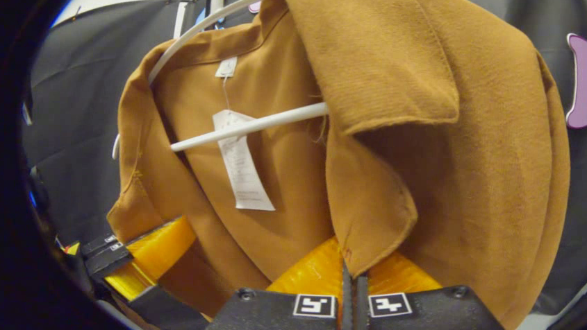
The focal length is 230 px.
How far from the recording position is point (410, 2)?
62 mm

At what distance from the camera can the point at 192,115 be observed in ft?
0.598

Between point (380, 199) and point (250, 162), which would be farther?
point (250, 162)

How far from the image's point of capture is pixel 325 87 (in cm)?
6.7

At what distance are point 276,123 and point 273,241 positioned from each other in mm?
110

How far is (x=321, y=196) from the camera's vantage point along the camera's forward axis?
146mm

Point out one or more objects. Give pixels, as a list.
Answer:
- hanger (251, 126)
- jacket (480, 155)

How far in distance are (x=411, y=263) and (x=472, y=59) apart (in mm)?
115

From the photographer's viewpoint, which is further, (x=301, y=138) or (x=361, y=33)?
(x=301, y=138)

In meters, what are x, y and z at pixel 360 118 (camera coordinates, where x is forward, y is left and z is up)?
(0.063, -0.020, 0.016)

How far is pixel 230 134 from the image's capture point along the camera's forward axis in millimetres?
152

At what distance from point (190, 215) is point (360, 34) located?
0.676 feet

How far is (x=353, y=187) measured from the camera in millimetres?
93

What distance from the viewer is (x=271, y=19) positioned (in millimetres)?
130

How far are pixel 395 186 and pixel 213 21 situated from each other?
17.7 centimetres

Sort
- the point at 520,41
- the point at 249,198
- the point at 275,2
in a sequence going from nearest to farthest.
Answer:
the point at 520,41 → the point at 275,2 → the point at 249,198

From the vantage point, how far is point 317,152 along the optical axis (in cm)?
13.8

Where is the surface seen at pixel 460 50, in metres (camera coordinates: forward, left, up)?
(0.063, -0.068, 0.055)
